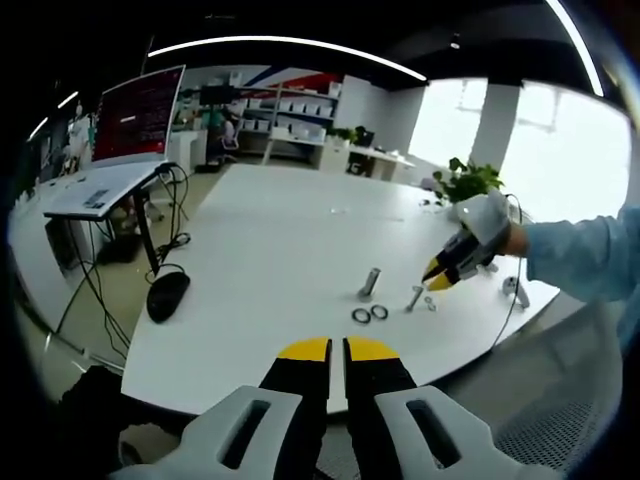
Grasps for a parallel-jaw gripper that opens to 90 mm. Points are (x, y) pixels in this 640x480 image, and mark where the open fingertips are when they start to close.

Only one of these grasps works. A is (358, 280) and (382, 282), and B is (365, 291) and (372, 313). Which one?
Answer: A

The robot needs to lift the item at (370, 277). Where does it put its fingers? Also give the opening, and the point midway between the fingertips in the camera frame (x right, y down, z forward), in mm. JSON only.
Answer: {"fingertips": [[358, 280], [383, 284]], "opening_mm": 50, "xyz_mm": [69, 73, 384]}

